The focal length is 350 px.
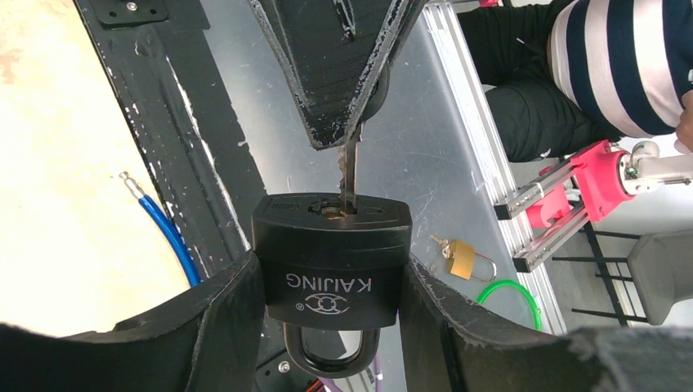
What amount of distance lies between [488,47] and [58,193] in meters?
0.960

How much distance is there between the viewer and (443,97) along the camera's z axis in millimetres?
626

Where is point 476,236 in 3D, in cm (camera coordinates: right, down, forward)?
(22.1, 6.6, 62.2)

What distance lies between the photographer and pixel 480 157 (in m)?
0.657

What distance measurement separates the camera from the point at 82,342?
4.1 centimetres

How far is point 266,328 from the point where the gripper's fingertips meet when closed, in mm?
315

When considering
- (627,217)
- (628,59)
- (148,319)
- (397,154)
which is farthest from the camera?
(627,217)

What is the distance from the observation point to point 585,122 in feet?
2.589

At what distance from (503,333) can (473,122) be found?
650mm

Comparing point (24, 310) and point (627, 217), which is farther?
point (627, 217)

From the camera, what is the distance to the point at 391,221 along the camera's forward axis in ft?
0.396

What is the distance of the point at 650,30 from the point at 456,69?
0.365 m

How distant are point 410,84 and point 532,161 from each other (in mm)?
415

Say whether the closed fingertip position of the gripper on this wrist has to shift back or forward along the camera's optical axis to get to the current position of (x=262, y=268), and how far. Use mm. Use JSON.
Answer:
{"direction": "back", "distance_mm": 21}

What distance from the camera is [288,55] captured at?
0.104 meters

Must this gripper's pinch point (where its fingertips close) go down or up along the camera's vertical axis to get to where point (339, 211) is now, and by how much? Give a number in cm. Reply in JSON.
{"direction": "up", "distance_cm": 2.0}

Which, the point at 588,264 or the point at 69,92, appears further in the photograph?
the point at 588,264

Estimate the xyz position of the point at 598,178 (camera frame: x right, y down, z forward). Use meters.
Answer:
(0.537, -0.045, 0.757)

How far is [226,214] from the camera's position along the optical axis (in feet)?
1.346

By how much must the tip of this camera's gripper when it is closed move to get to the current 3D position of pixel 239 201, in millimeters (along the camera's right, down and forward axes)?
(-126, -22, 271)

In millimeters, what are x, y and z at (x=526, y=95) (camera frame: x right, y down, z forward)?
(387, -230, 772)

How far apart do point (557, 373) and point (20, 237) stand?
0.432 meters

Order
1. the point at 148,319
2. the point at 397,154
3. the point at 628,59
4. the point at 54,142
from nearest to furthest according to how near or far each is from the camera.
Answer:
1. the point at 148,319
2. the point at 54,142
3. the point at 397,154
4. the point at 628,59

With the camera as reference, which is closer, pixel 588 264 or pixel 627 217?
pixel 627 217

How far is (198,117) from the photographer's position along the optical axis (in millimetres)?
407

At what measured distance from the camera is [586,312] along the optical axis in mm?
2299

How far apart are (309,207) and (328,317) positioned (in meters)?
0.042
